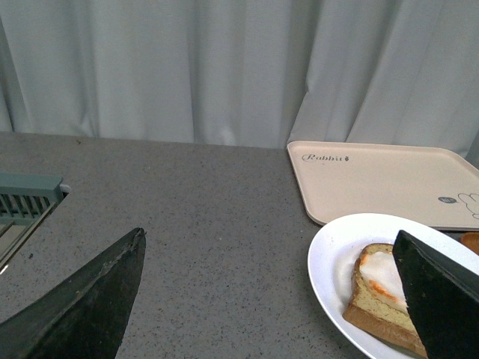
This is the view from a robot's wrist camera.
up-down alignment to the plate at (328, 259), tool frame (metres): 0.20 down
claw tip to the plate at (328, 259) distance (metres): 0.30
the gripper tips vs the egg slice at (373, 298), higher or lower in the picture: higher
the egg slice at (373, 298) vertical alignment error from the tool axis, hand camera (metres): 0.19 down
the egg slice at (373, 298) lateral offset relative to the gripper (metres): 0.13 right
